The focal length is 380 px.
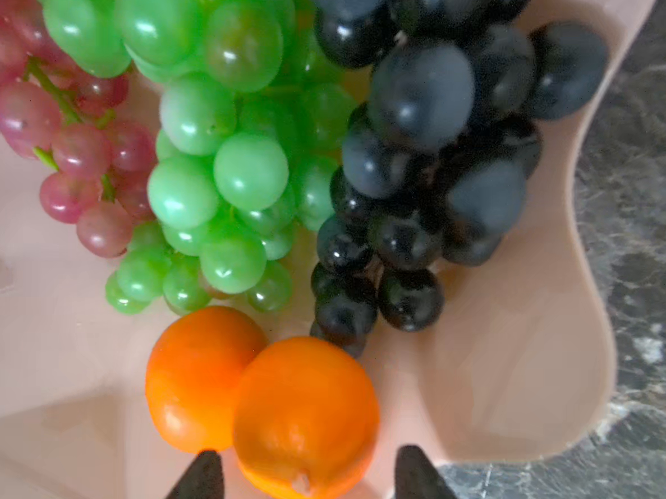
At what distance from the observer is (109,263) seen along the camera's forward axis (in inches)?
6.18

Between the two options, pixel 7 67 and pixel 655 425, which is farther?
pixel 655 425

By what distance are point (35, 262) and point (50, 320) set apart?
2.4cm

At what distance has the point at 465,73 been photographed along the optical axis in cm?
6.4

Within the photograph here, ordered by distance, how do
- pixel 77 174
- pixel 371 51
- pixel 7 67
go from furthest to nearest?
pixel 77 174, pixel 7 67, pixel 371 51

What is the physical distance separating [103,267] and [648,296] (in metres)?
0.215

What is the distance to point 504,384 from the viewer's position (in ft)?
0.317

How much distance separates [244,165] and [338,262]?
0.040 m

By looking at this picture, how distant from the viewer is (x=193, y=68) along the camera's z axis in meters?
0.088

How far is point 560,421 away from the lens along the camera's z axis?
8.8 cm

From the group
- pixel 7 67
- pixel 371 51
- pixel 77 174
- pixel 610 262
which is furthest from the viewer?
pixel 610 262

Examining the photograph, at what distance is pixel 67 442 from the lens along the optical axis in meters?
0.133

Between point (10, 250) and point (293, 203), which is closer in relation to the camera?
point (293, 203)

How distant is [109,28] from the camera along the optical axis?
9.8cm

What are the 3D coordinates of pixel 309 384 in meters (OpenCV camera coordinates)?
(-0.006, 0.032, 0.096)

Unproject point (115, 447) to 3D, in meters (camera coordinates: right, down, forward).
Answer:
(-0.082, 0.069, 0.136)

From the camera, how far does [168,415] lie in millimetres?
114

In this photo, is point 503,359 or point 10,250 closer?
point 503,359

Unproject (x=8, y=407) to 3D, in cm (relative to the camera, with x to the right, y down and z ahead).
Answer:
(-12.2, 5.6, 13.3)

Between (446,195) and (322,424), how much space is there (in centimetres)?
5.9

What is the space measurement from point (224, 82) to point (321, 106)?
0.034 meters

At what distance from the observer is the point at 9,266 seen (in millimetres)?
146
